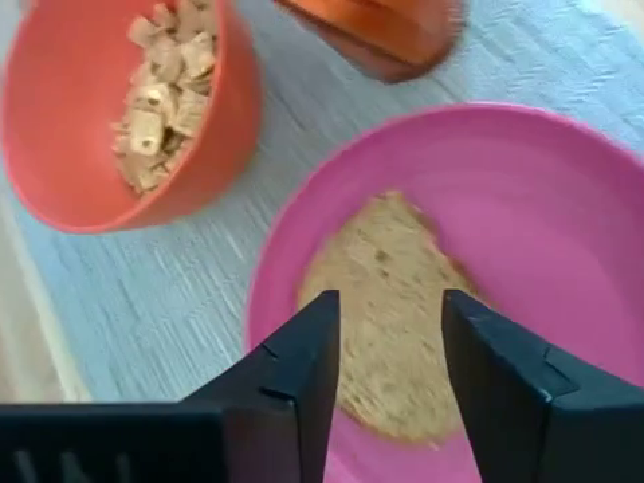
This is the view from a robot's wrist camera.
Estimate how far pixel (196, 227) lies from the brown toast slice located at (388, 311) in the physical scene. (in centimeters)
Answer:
I get 13.9cm.
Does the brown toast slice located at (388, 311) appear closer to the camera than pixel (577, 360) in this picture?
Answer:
no
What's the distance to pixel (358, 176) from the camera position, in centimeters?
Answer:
20.6cm or so.
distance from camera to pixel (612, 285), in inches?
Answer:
I'd say 6.3in.
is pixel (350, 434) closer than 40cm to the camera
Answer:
yes
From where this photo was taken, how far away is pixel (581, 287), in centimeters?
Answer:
The depth is 16.6cm.
